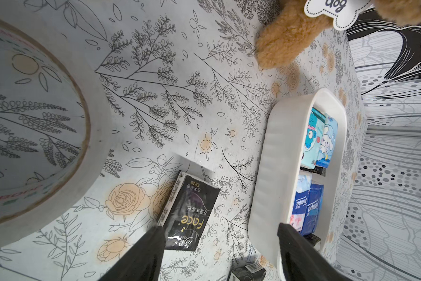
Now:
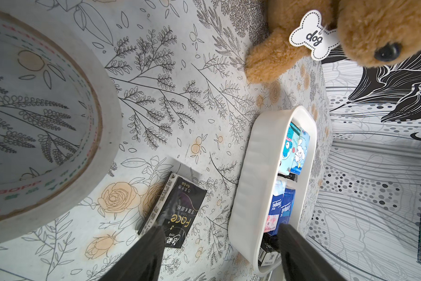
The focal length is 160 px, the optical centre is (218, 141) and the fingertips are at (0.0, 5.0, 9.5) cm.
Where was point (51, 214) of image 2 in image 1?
[41, 219]
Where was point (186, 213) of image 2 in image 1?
[198, 214]
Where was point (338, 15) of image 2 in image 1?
out of view
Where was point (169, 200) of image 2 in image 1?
[178, 201]
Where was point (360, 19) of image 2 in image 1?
out of view
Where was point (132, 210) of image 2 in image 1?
[141, 211]
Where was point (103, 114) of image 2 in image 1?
[90, 111]
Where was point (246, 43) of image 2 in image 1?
[255, 25]
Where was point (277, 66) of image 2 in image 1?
[292, 45]
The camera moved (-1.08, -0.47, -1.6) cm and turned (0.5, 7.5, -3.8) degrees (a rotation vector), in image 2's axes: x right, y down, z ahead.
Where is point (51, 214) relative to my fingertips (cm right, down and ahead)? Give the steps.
Same point in image 1: (41, 219)
Lens distortion: small
With the camera's turn undone = (41, 219) rotated by (-0.5, -7.5, 3.8) degrees = (-21, 220)
Parallax in x = -21 − 51 = -72 px
Pixels from centre = -21 − 218 = -239 px
Depth = (focal length × move right − pixels from centre × move ahead) / parallax = (160 × (-1.08) − (-239) × (-1.6)) / (-72) = (-172.8 − 382.4) / (-72) = -555.2 / (-72) = 7.7 cm
Right of the camera ≈ -8.1 cm
Down from the camera ≈ 3.3 cm
Offset = (right, down, depth) − fingertips = (-8.1, 3.3, 7.7) − (0.0, 5.0, 9.5) = (-8.1, -1.7, -1.8) cm
If I closed now, would that point be between the fingertips? no
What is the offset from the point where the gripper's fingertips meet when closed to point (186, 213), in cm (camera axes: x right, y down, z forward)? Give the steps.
Same point in image 1: (198, 214)
Lens distortion: small
With the camera's turn undone = (198, 214) rotated by (-0.5, -7.5, 3.8) degrees = (171, 215)
Parallax in x = 171 − 186 = -15 px
Pixels from centre = 171 − 218 = -47 px
Depth = (focal length × move right − pixels from centre × move ahead) / parallax = (160 × (-1.08) − (-47) × (-1.6)) / (-15) = (-172.8 − 75.2) / (-15) = -248 / (-15) = 16.5 cm
Right of the camera ≈ -3.2 cm
Down from the camera ≈ 7.0 cm
Offset = (right, down, depth) − fingertips = (-3.2, 7.0, 16.5) − (0.0, 5.0, 9.5) = (-3.2, 2.0, 7.0) cm
If I closed now, would that point be between the fingertips? no
